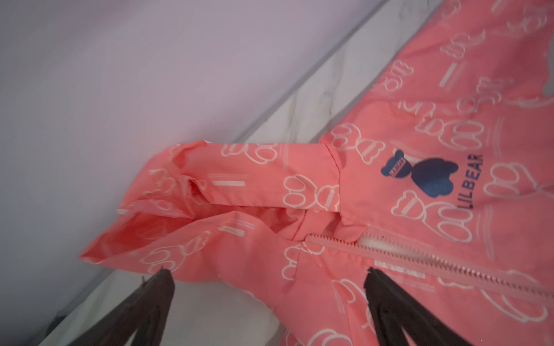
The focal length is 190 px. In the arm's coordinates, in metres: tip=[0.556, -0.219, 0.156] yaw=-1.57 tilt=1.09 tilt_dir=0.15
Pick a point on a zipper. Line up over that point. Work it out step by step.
Zipper: at (381, 249)
Going straight down, the gripper lands at: (307, 295)
Offset right in the picture: about 0.079 m
Offset up in the picture: about 0.040 m
Picture right, in the arm's axes = (cos(yaw), sin(yaw)) = (cos(-1.57), sin(-1.57)) = (0.001, -1.000)
Picture up, in the arm's axes = (-sin(yaw), cos(yaw)) = (1.000, 0.001)
Move = offset right * picture right + offset up * picture up = 0.079 * (0.001, -1.000) + 0.040 * (1.000, 0.001) = (0.040, -0.079) m
Target = tip + move = (0.556, -0.219) + (0.040, -0.079) = (0.596, -0.298) m
Length of the move = sqrt(0.040^2 + (-0.079)^2) = 0.089 m
Lined up before the move (within 0.02 m)? 0.089 >= 0.02, so no
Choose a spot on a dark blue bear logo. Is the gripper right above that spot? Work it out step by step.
Dark blue bear logo: at (431, 171)
Going straight down, the gripper lands at: (307, 295)
Offset right in the picture: about 0.154 m
Offset up in the picture: about 0.115 m
Picture right, in the arm's axes = (cos(yaw), sin(yaw)) = (cos(-1.57), sin(-1.57)) = (0.001, -1.000)
Picture up, in the arm's axes = (-sin(yaw), cos(yaw)) = (1.000, 0.001)
Move = offset right * picture right + offset up * picture up = 0.154 * (0.001, -1.000) + 0.115 * (1.000, 0.001) = (0.115, -0.154) m
Target = tip + move = (0.556, -0.219) + (0.115, -0.154) = (0.671, -0.373) m
Length of the move = sqrt(0.115^2 + (-0.154)^2) = 0.192 m
Lined up (within 0.02 m)? 0.192 >= 0.02, so no
